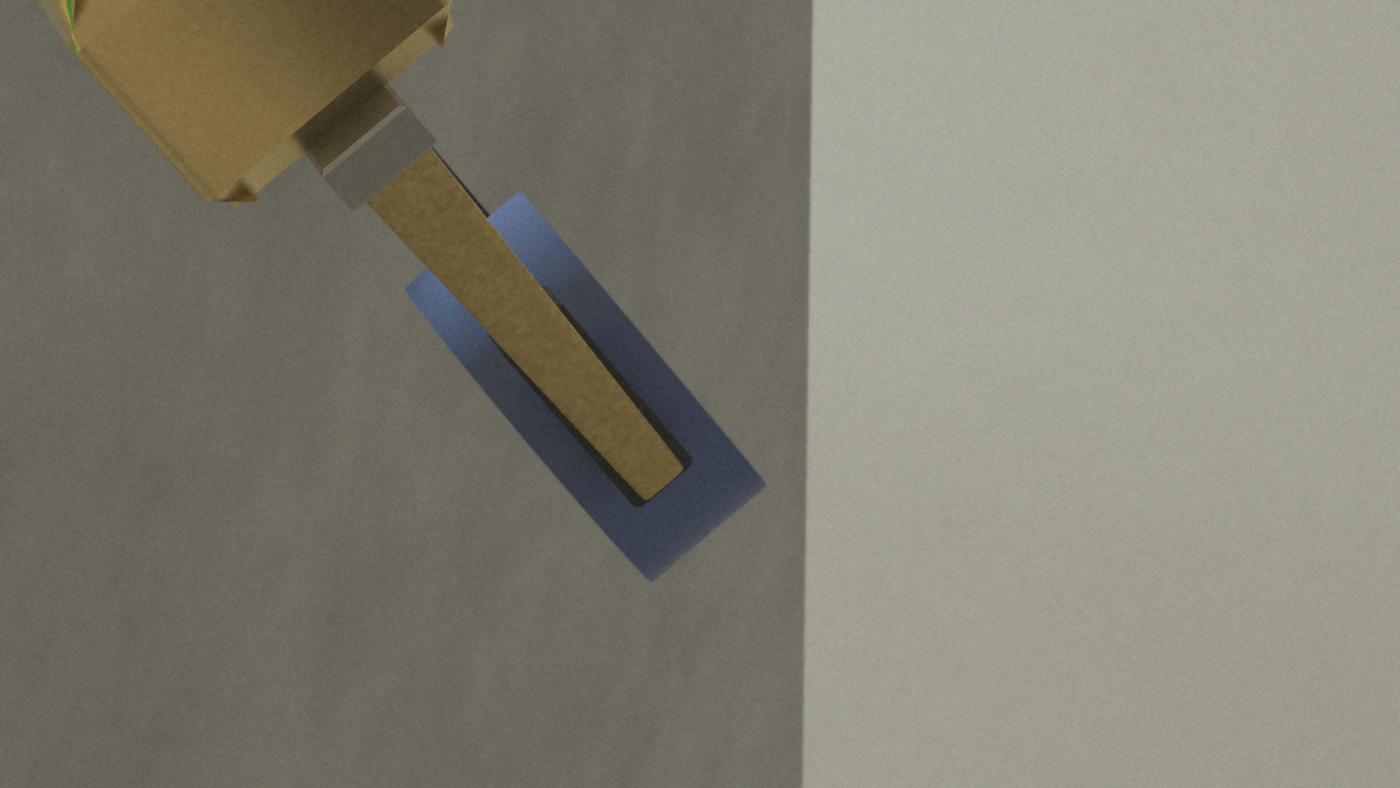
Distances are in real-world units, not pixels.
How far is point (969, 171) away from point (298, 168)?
4.240 ft

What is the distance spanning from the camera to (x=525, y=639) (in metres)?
1.024

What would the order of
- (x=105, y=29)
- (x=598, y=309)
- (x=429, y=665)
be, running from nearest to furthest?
1. (x=105, y=29)
2. (x=598, y=309)
3. (x=429, y=665)

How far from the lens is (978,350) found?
6.495ft

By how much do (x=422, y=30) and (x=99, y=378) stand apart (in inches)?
13.85

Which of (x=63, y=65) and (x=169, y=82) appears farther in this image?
(x=63, y=65)

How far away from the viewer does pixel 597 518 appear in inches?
19.15

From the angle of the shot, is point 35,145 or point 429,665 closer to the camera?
point 35,145

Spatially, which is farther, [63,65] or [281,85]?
[63,65]

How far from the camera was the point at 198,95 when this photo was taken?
0.406 m

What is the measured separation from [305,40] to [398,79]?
1.462 feet

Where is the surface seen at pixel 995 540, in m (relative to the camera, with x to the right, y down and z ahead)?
(0.138, 0.069, 1.878)

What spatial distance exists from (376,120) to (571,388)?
62mm

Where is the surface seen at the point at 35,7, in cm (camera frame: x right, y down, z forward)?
(-11.5, -6.7, 69.2)

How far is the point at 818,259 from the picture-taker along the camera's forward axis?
2.033m

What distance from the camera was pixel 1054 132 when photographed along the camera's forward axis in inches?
83.07

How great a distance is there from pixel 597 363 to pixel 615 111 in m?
0.526

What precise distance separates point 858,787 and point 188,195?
3.375 ft

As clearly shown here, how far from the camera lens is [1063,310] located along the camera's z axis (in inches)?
78.82

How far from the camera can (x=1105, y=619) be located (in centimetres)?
183.9

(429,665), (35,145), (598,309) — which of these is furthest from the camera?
(429,665)

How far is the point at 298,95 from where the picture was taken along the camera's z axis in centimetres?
41.0

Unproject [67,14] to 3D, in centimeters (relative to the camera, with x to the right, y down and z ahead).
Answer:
(-6.3, -3.8, 40.1)
